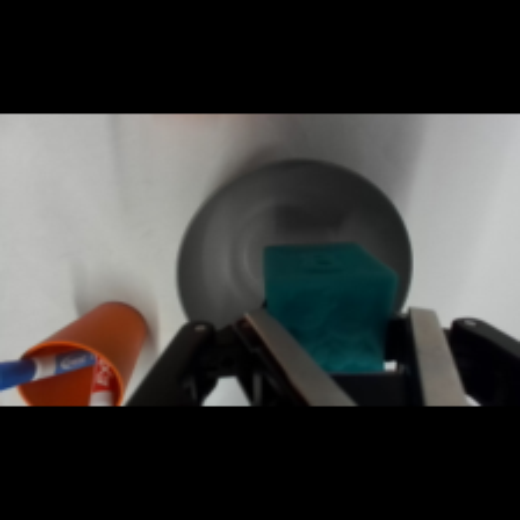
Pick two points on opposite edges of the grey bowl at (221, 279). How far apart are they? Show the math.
Physical span ≈ 16.2 cm
Opposite edges: (182, 250), (404, 229)
Apparent span = √((404 − 182)² + (250 − 229)²) = 223 px
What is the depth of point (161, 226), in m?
0.253
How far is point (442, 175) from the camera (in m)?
0.245
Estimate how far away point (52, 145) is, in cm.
23.1
